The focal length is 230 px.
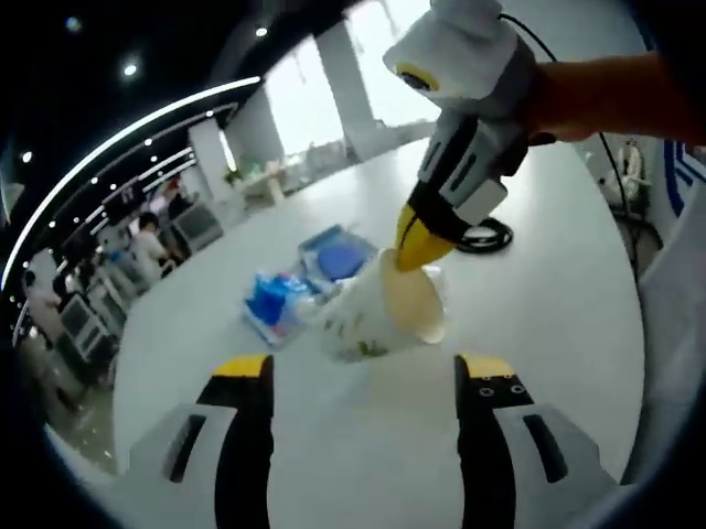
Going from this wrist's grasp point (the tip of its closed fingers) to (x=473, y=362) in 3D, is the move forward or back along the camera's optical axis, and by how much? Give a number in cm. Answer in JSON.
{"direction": "back", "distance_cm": 2.8}

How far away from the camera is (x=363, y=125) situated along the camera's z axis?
144.3cm

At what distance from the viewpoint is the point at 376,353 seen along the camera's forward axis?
5.67 inches

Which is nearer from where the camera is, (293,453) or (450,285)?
(293,453)

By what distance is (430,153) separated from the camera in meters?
0.16

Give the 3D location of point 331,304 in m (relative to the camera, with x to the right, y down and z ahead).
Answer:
(-0.024, 0.036, 0.177)

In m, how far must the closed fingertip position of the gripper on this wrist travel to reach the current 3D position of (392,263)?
0.06

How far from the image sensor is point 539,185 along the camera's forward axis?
1.532 feet

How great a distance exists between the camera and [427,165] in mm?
160

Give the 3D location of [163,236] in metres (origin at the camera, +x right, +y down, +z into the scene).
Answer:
(-2.150, -0.234, 1.843)

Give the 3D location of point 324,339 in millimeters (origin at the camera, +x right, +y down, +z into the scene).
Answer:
(-29, 62, 168)

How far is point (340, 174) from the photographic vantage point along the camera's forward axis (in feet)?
3.80

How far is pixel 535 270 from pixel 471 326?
13.4 cm

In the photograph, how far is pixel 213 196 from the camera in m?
4.40

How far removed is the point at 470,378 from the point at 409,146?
5.466ft

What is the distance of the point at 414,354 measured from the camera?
220 mm

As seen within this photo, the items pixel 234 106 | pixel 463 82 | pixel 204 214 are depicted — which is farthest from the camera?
pixel 234 106

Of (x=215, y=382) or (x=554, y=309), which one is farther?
(x=554, y=309)

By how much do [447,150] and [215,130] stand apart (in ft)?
19.66

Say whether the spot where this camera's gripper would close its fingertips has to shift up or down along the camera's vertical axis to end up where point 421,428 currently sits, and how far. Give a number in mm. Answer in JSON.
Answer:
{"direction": "down", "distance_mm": 91}

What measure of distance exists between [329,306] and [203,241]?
89.15 inches

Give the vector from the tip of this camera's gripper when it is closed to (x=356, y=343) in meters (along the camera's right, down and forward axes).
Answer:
(-0.001, 0.006, 0.023)

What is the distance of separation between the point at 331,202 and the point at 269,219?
0.25 m

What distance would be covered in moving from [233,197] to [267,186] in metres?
0.80

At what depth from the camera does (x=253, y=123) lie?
13.671 feet

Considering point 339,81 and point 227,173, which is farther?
point 227,173

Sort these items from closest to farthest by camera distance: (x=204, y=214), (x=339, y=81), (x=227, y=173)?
1. (x=204, y=214)
2. (x=339, y=81)
3. (x=227, y=173)
